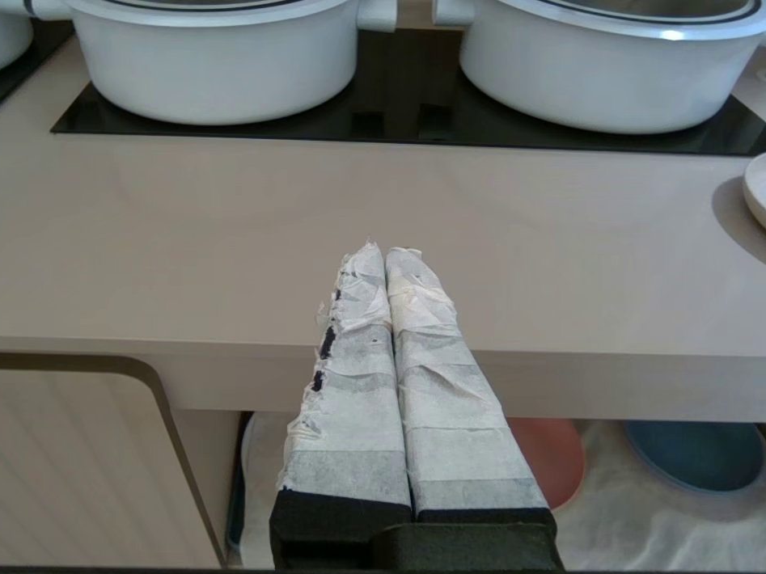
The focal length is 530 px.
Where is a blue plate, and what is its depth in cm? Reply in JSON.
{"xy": [707, 453], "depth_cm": 77.5}
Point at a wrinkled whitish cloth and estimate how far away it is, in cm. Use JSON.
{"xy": [639, 524], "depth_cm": 72.4}
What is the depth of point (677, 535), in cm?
71.9
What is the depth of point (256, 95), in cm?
54.4
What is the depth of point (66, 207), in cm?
46.6
